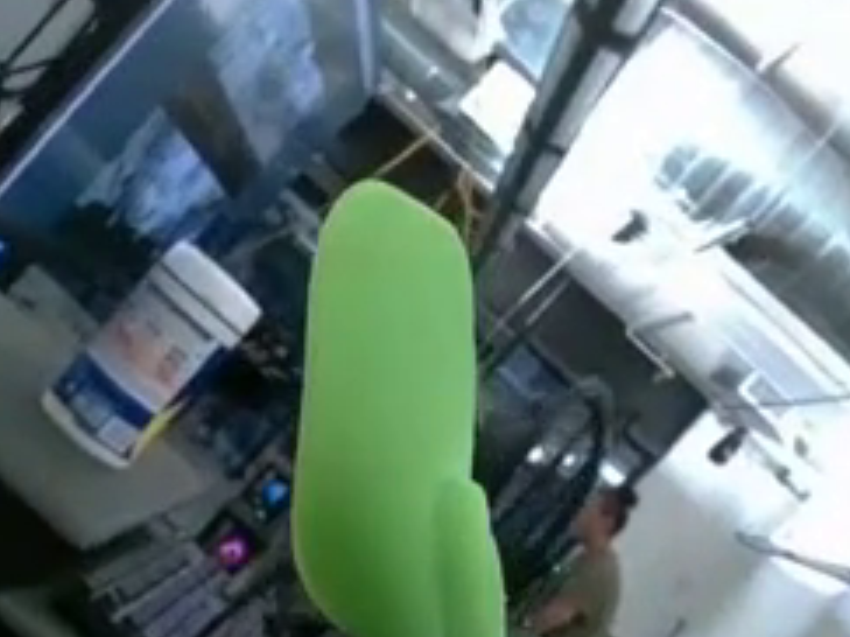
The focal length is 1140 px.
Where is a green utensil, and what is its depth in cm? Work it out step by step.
Position in the image: (393, 512)
Opposite edges: (298, 556), (486, 537)
Apparent span = sqrt((486 - 298)^2 + (556 - 537)^2) = 189 px
Physical span ≈ 1.6 cm
Distance = focal length * physical span / apparent span = 1140 * 1.6 / 189 = 9.7 cm
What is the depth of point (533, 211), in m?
4.557
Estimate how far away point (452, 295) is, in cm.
10.1
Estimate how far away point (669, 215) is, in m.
4.520
